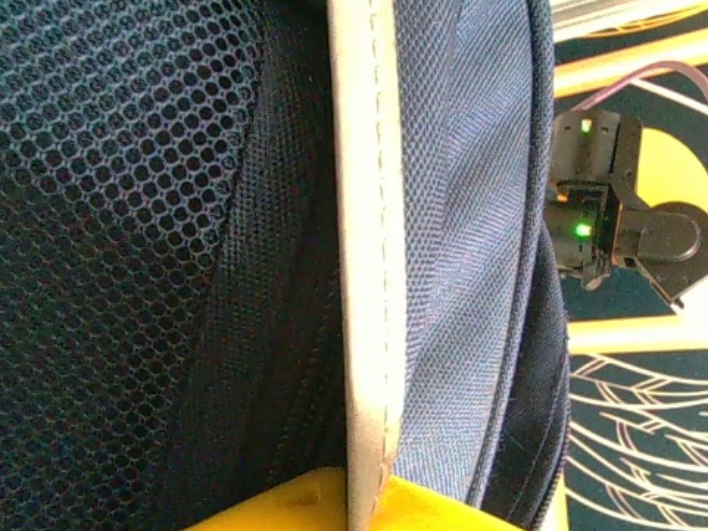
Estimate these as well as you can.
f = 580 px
Length of the straight line joining the point at (193, 489) and the point at (6, 74), in mm?
Answer: 67
The point at (209, 411) is how far from the point at (262, 417), in mm?
Answer: 9
Tell me the distance from the viewpoint to the point at (364, 471). Use mm.
Answer: 67
I want to know how far the point at (124, 244) is from the camera. Use mm.
Answer: 88
